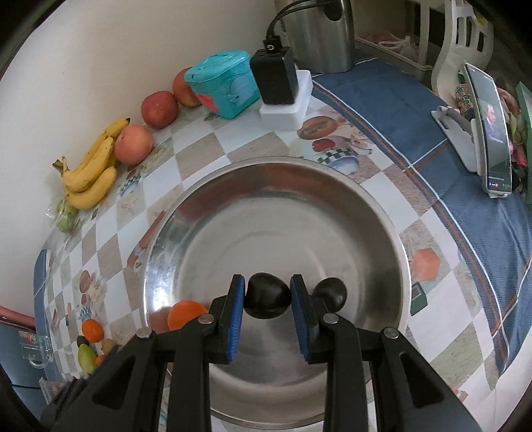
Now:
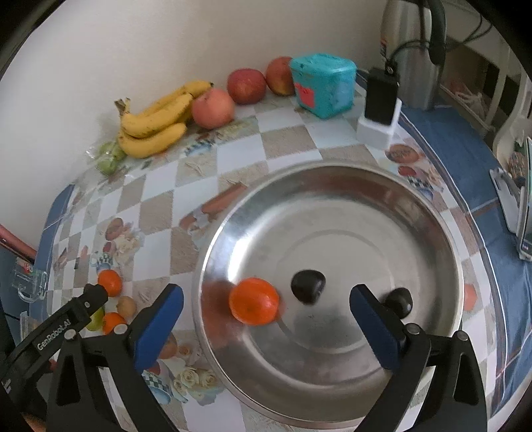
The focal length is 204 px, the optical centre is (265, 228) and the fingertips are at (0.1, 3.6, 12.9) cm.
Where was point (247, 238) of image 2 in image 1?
[175, 264]
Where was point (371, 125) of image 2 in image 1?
[272, 110]
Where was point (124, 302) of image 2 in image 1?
[105, 344]
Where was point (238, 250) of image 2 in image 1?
[170, 277]
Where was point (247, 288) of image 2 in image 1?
[178, 312]
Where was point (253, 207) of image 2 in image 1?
[171, 235]
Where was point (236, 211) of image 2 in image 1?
[156, 243]
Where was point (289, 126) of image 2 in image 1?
[200, 139]
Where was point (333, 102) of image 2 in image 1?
[234, 100]
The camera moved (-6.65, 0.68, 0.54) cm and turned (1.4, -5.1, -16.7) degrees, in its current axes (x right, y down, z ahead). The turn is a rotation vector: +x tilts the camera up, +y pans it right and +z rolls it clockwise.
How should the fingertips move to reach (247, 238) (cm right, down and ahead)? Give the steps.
In image 1: (175, 264)
Lens distortion: too large to triangulate
Depth ≈ 20.1 cm
Right of the camera = (x − centre x) × depth / focal length = (247 − 265) × 20.1 / 204 = -1.8 cm
Down from the camera = (y − centre y) × depth / focal length = (238 − 228) × 20.1 / 204 = 1.0 cm
Offset = (right, down, depth) − fingertips = (-1.8, 1.0, 20.1) − (0.1, 3.6, 12.9) = (-1.9, -2.6, 7.2) cm
Between the fingers? no
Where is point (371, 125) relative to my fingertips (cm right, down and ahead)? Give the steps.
In image 1: (272, 110)
Lens distortion: too large to triangulate
Depth ≈ 21.0 cm
Right of the camera ≈ 13.5 cm
Down from the camera ≈ -13.1 cm
Offset = (right, down, depth) − fingertips = (13.5, -13.1, 21.0) − (0.1, 3.6, 12.9) = (13.4, -16.7, 8.1) cm
Between the fingers? no
